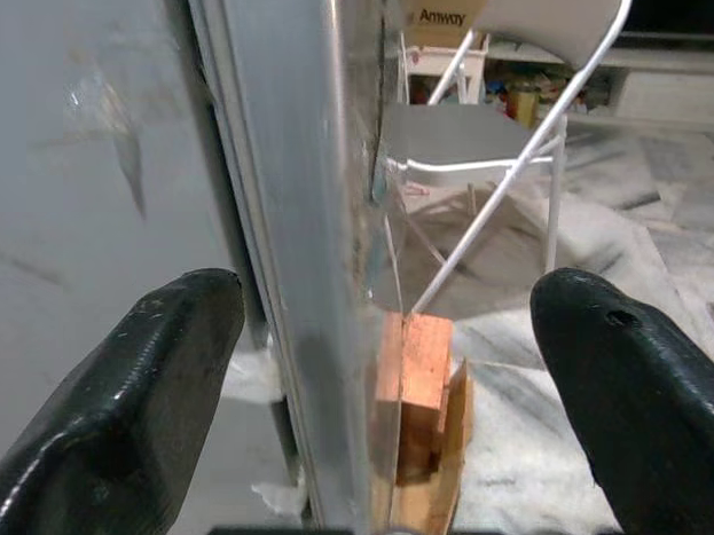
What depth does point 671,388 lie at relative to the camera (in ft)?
0.20

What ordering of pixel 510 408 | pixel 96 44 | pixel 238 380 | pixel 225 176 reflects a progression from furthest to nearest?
pixel 510 408 → pixel 238 380 → pixel 225 176 → pixel 96 44

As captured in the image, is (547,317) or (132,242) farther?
(132,242)

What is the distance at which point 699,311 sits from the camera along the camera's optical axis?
3.919 ft

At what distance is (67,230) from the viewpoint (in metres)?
0.18

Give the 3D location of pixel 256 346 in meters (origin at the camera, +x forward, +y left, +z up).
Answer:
(0.211, 0.045, -0.036)

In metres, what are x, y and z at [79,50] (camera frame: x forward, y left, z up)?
(0.131, 0.078, 0.061)

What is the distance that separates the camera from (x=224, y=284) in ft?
0.31

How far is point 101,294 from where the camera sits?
198mm

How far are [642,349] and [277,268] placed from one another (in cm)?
13.3

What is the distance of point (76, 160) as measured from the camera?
156 mm

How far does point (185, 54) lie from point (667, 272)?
151.4 centimetres

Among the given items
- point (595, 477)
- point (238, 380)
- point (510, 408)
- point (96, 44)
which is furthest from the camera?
point (510, 408)

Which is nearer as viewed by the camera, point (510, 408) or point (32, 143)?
point (32, 143)

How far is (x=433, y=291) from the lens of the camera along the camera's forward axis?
108.5cm

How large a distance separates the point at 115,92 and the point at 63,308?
0.12m

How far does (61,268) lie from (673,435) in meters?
0.21

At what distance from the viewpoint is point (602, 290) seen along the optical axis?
0.08m

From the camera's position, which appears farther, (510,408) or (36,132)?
(510,408)

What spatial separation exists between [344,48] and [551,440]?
95.5 cm

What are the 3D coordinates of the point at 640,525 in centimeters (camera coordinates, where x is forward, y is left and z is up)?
(6.9, -4.2, -3.8)

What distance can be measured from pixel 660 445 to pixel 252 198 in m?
0.13

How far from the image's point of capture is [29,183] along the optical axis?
0.17m
